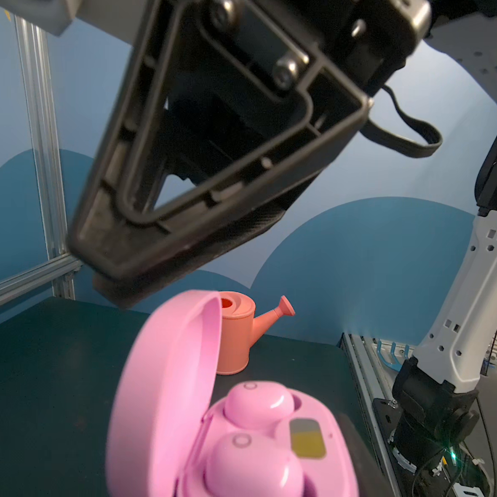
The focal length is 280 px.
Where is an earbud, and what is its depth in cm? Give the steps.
Location: (240, 457)
Endpoints: (206, 464), (300, 464)
Size in the image = 300 − 206 = 94 px
True size ≈ 2.3 cm
Distance = focal length × true size ÷ size in the image = 280 × 2.3 ÷ 94 = 6.9 cm
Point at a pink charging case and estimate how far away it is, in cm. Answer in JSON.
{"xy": [263, 445], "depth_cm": 7.2}
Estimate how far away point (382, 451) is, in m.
0.404
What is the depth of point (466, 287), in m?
0.321
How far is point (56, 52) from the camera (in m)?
0.523
